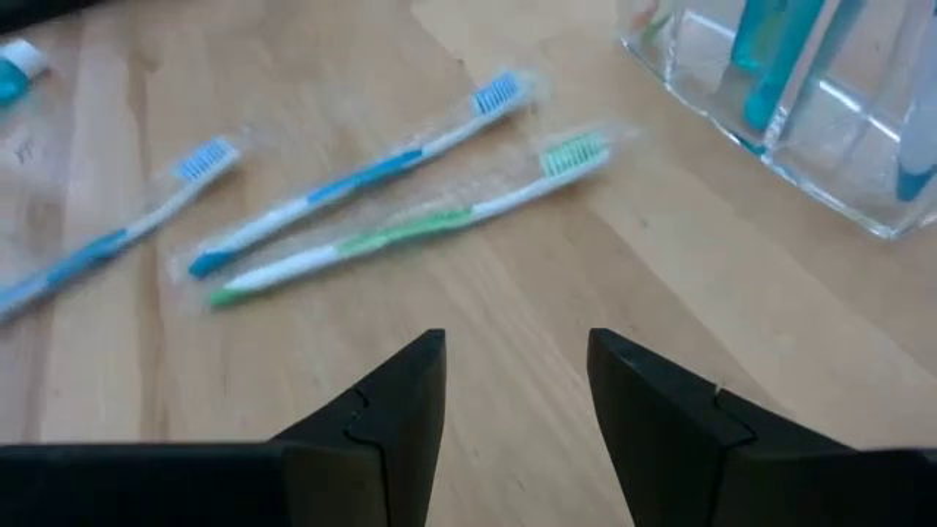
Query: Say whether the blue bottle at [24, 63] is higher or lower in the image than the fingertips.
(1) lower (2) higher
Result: 2
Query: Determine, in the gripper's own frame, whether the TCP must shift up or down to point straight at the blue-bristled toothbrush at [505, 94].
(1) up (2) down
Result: 1
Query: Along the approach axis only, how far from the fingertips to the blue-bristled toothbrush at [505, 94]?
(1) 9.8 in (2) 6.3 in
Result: 2
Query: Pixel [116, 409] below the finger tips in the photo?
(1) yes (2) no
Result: 1
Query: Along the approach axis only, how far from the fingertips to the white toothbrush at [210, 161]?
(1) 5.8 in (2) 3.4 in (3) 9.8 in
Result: 1
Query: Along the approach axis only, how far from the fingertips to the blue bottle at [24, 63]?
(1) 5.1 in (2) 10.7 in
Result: 2
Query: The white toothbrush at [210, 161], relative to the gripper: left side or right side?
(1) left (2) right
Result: 1
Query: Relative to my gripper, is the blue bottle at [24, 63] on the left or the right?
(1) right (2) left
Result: 2
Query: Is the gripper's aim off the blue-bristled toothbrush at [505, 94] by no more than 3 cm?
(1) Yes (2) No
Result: 2
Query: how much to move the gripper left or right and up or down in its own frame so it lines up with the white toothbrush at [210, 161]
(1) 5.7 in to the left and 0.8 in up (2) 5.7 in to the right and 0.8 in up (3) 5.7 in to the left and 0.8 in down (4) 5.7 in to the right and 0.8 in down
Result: 1
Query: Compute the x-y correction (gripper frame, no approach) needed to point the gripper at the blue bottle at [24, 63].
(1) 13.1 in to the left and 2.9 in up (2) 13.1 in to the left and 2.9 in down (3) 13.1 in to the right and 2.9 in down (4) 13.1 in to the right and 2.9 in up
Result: 1
